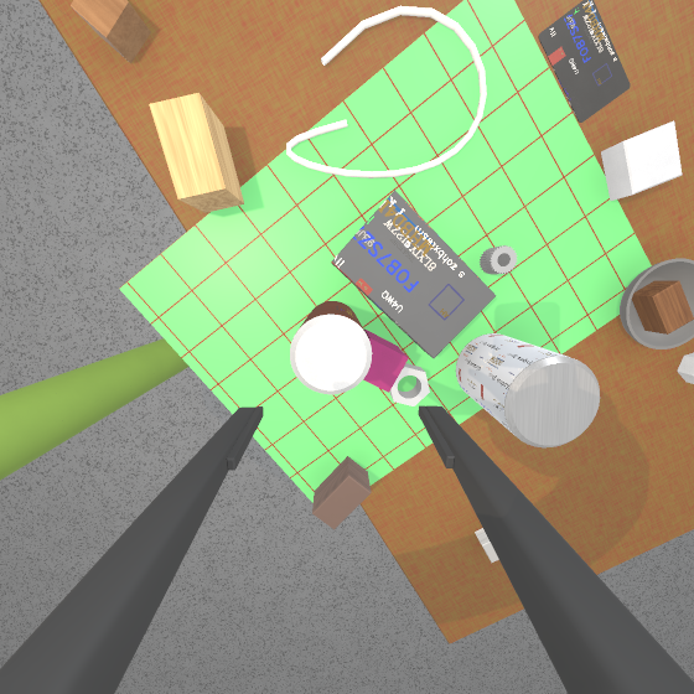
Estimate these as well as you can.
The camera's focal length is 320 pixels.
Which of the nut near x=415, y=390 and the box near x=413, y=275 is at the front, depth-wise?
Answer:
The box sits closer.
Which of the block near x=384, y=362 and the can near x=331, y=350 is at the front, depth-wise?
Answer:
The can sits closer.
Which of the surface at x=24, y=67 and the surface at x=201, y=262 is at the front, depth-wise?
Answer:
The surface at x=201, y=262 sits closer.
